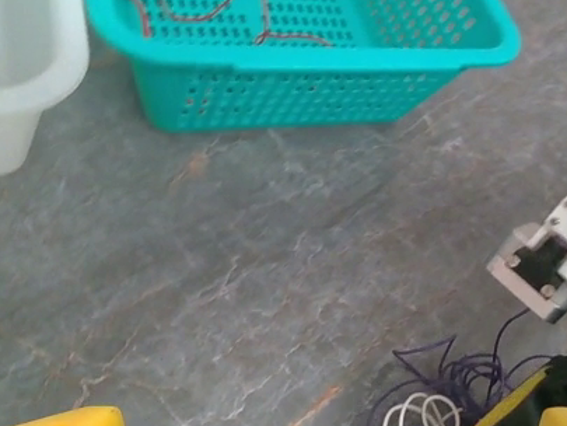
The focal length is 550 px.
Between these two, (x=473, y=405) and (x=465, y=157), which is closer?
(x=473, y=405)

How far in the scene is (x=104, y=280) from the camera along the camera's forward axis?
30.9 centimetres

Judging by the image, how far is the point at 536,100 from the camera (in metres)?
0.497

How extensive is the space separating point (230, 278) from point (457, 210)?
18.1 centimetres

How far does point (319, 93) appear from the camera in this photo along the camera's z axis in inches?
13.72

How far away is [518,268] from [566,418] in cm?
16.0

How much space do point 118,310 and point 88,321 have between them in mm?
16

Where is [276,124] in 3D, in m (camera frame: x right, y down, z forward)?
(-0.004, -0.061, 0.383)

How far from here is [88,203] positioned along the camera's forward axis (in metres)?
0.331

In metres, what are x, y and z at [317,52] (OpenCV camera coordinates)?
(0.018, -0.084, 0.292)

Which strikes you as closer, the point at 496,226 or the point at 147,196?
the point at 147,196

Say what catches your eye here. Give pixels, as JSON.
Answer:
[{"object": "teal basket", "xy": [304, 48]}]

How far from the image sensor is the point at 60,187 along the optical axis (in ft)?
1.089

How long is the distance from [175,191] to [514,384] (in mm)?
248

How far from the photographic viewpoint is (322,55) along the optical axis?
0.292m

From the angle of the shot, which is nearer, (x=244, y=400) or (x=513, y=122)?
(x=244, y=400)

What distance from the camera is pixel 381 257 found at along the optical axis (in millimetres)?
364

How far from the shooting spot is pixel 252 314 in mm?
321
